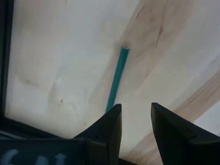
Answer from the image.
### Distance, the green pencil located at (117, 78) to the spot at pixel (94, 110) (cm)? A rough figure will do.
Close to 6 cm.

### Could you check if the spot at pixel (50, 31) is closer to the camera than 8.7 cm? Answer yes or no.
no

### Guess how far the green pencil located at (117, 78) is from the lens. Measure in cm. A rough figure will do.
Depth: 16 cm.

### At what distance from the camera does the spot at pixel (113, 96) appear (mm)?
176 mm, roughly.

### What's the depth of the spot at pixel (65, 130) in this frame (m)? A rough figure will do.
Estimated at 0.22 m.

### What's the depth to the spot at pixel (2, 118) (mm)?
It's 215 mm away.

